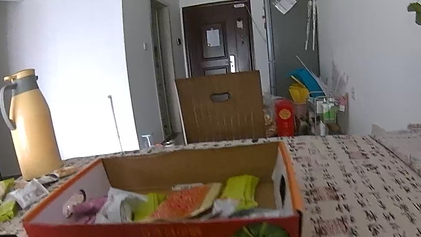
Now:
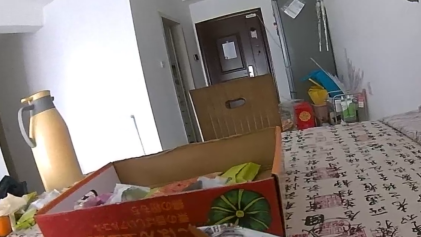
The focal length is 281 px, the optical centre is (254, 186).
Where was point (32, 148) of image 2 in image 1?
[12, 130]
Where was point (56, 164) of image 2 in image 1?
[35, 149]
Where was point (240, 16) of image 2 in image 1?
[228, 5]
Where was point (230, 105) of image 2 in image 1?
[214, 98]
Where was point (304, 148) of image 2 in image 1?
[298, 160]
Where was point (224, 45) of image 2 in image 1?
[208, 32]
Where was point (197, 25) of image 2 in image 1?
[184, 9]
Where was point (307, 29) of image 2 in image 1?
[296, 26]
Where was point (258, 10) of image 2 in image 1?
[247, 0]
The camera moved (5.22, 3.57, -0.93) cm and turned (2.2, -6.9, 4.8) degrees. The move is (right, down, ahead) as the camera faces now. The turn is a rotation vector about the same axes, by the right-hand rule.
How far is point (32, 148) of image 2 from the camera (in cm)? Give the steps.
In image 1: (12, 130)
Lens distortion: too large to triangulate
Depth: about 63.8 cm
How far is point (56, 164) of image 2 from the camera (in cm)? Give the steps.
In image 1: (35, 149)
Lens distortion: too large to triangulate
Depth: about 66.9 cm
